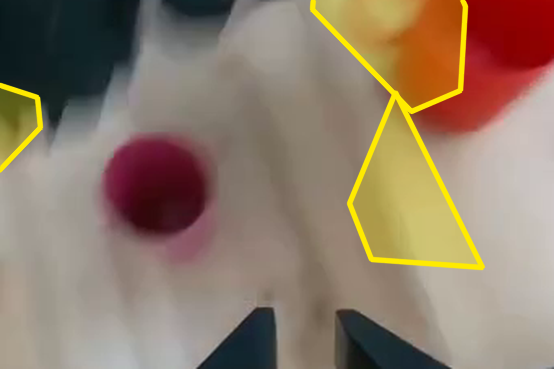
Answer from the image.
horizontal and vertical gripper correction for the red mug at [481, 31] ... right 12.4 centimeters, up 6.2 centimeters
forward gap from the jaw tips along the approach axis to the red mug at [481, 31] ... 26.3 centimeters
